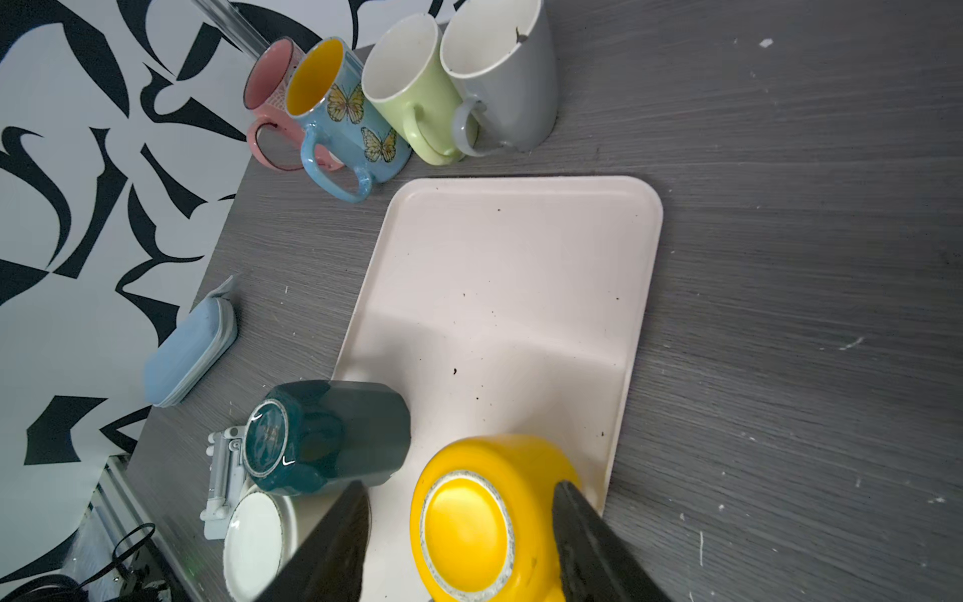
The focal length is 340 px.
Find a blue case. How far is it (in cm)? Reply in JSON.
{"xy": [185, 356], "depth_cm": 46.4}
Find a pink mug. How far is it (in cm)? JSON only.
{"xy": [262, 107], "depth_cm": 36.7}
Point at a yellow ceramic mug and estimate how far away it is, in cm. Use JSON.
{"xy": [483, 538], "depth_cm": 15.8}
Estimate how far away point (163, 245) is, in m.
0.589
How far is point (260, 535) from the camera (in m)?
0.250
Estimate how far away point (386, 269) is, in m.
0.373
